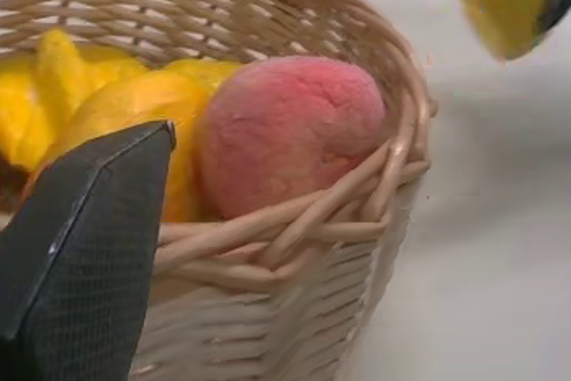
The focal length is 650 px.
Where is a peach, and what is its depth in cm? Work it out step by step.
Position in the image: (292, 123)
Endpoints: (199, 154), (380, 97)
Apparent size = √((380 − 199)² + (154 − 97)²) = 190 px
True size ≈ 5.5 cm
Distance from the camera = focal length × true size ÷ apparent size = 650 × 5.5 ÷ 190 = 18.8 cm
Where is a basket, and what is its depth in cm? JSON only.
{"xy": [265, 295], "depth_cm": 14.6}
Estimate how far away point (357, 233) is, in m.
0.15
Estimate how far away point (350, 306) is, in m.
0.18
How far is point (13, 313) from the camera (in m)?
0.06
